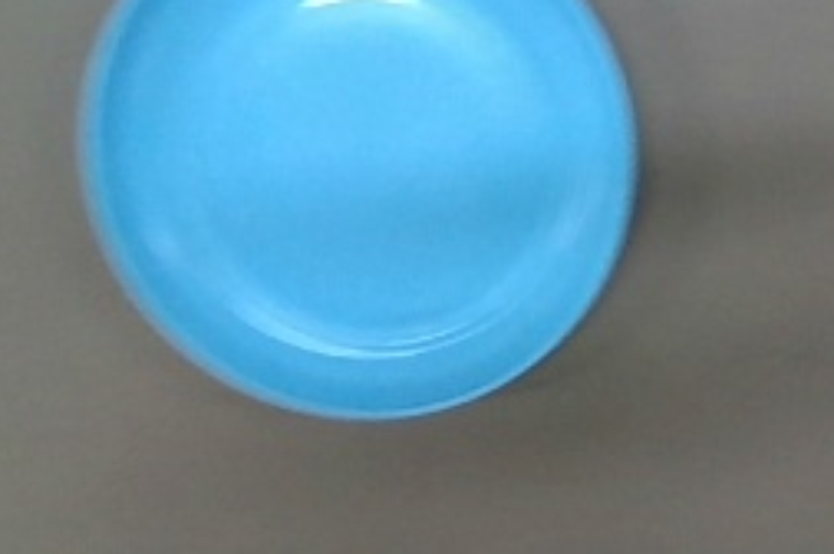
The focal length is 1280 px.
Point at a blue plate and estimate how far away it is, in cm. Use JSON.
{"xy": [357, 130], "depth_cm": 48.0}
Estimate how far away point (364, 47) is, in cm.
47.3
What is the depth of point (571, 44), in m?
0.461
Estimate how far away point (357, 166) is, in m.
0.483
